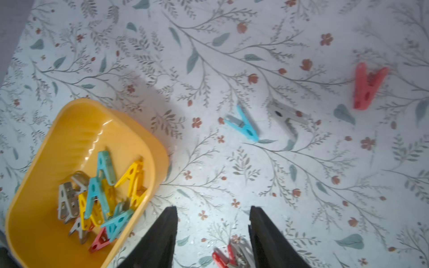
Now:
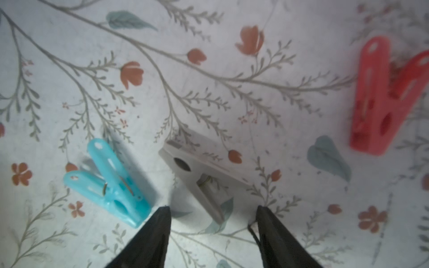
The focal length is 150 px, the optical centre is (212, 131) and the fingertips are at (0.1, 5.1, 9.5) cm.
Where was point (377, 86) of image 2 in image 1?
[362, 81]
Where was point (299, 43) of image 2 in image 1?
[328, 65]
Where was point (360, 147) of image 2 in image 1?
[357, 107]
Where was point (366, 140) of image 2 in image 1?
[359, 104]
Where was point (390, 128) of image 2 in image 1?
[369, 98]
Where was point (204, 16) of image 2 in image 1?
[286, 55]
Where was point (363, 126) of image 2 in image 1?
[358, 98]
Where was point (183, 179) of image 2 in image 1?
[278, 121]
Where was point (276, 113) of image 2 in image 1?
[318, 94]
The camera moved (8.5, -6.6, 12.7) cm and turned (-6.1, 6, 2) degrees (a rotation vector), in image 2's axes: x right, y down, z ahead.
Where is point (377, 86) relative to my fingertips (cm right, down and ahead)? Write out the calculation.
Same point in image 1: (362, 81)
Lens distortion: small
With the camera's turn undone = (362, 81) rotated by (6.1, -6, -2) degrees = (337, 63)
Disparity in x = 337 - 377 = -40 px
Pixels from centre = 337 - 212 = 125 px
Depth = (focal length × move right - pixels from centre × move ahead) / disparity = (150 × 8.5 - 125 × 12.7) / (-40) = (1275 - 1587.5) / (-40) = -312.5 / (-40) = 7.8 cm
Right of the camera = (x - centre x) × depth / focal length = (377 - 212) × 7.8 / 150 = 8.6 cm
Down from the camera = (y - centre y) × depth / focal length = (86 - 131) × 7.8 / 150 = -2.3 cm
From the fingertips = (right, down, depth) - fingertips = (8.6, -2.3, 7.8) - (0.1, 5.1, 9.5) = (8.5, -7.4, -1.7) cm
If I closed now, would that point be between the fingertips? no
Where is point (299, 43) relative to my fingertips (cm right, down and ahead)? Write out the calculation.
Same point in image 1: (328, 65)
Lens distortion: small
With the camera's turn undone = (328, 65) rotated by (6.1, -6, -2) degrees = (307, 47)
Disparity in x = 307 - 299 = 8 px, too small to triangulate
Estimated depth ≈ 8.7 cm
Right of the camera ≈ 5.0 cm
Down from the camera ≈ -4.7 cm
From the fingertips = (right, down, depth) - fingertips = (5.0, -4.7, 8.7) - (0.1, 5.1, 9.5) = (4.9, -9.8, -0.8) cm
If I closed now, would that point be between the fingertips? no
